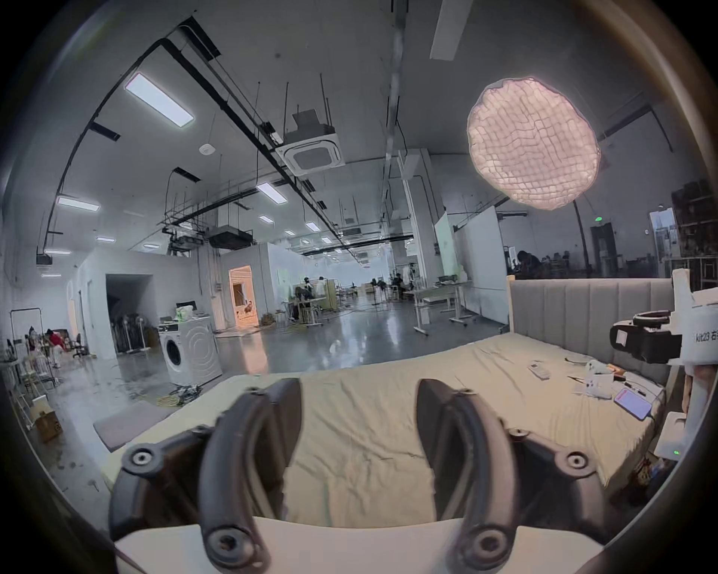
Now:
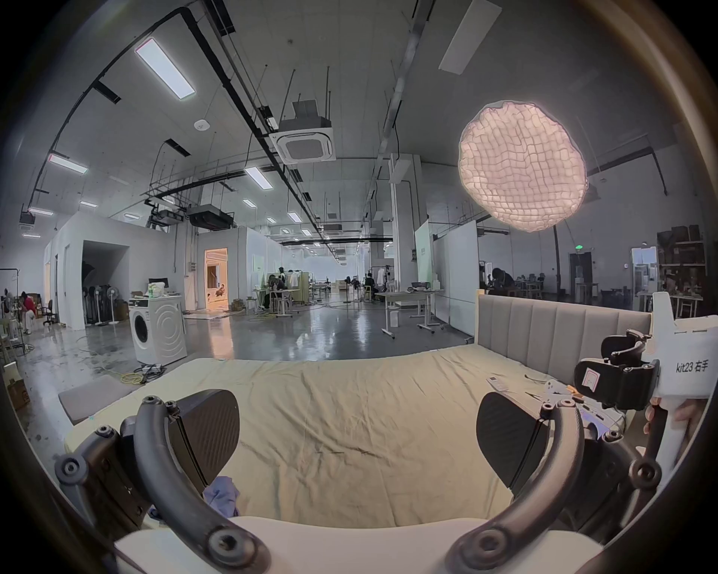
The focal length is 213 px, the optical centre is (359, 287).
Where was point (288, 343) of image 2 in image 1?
[321, 352]
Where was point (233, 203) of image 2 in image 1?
[250, 221]
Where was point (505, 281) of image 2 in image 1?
[532, 264]
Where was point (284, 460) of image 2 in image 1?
[332, 471]
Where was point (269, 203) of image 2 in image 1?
[286, 216]
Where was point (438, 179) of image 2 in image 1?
[449, 170]
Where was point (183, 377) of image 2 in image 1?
[220, 397]
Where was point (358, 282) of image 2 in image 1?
[384, 283]
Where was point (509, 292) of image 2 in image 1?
[536, 274]
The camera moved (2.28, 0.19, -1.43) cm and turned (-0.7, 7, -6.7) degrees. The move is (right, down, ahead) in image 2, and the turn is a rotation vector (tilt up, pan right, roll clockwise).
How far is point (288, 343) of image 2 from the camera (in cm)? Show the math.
Same point in image 1: (321, 352)
Lens distortion: small
Without the rotation = (321, 352) rotated by (0.7, -7, 6.7) degrees = (286, 345)
Parallax in x = 286 − 288 = -2 px, too small to triangulate
Estimated depth ≈ 323.1 cm
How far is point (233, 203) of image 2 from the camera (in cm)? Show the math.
Same point in image 1: (250, 221)
Lens distortion: too large to triangulate
Estimated depth ≈ 657.7 cm
